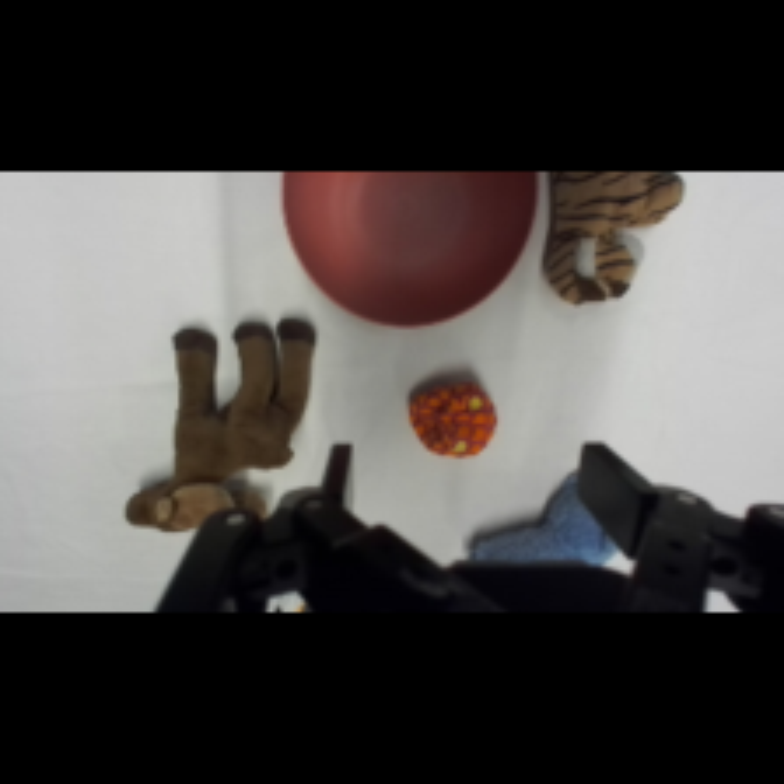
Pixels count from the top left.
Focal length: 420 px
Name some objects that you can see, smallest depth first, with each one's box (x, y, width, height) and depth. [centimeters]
tiger plush toy: [546, 172, 140, 132]; 30.1 cm
red bowl: [284, 172, 252, 154]; 35.0 cm
brown plush moose: [126, 318, 189, 214]; 35.5 cm
orange patterned ball: [410, 385, 87, 73]; 36.0 cm

